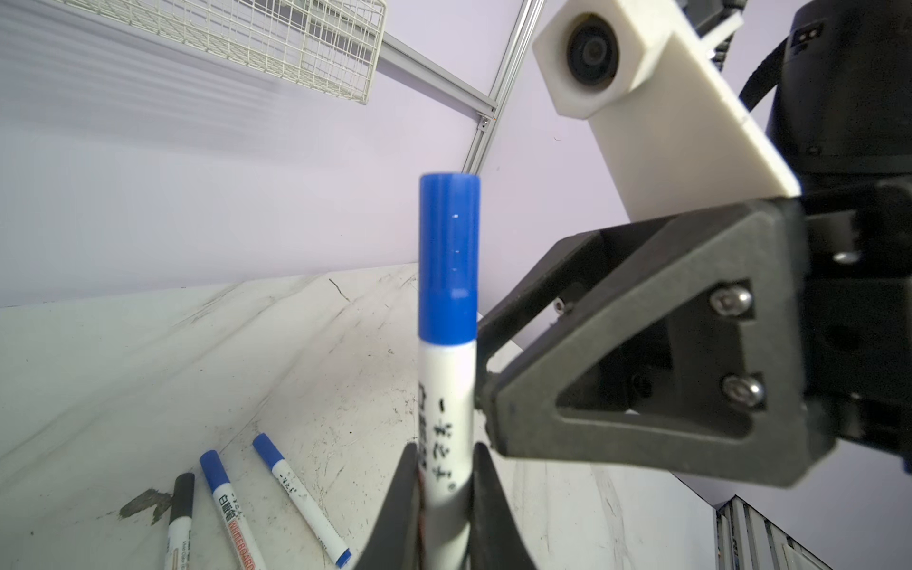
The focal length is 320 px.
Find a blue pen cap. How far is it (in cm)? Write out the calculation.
Position in the image: (213, 470)
Edges: (206, 452), (219, 485)
Apparent size = sqrt((219 - 206)^2 + (485 - 452)^2) = 35 px
Real size ≈ 3.1 cm
Distance from the camera = focal length * real size / apparent size = 320 * 3.1 / 35 = 28.3 cm
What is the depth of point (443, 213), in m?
0.064
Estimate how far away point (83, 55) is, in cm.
29.5
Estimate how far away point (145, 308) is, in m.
0.401
